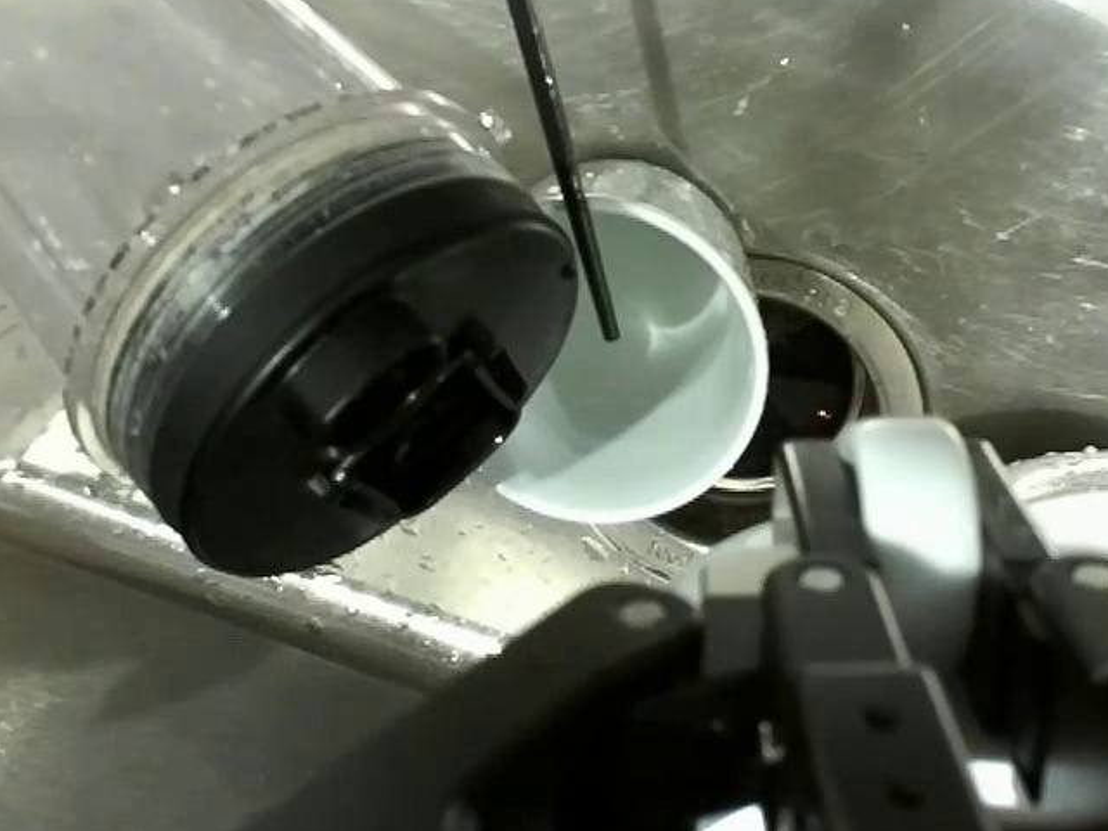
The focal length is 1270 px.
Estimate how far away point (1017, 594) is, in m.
0.13
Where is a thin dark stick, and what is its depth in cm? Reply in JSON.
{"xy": [554, 130], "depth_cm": 28.8}
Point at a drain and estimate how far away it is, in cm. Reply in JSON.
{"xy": [845, 378], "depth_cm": 38.8}
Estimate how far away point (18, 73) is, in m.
0.24
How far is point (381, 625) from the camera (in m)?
0.42
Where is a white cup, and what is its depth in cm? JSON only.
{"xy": [637, 421], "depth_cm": 35.1}
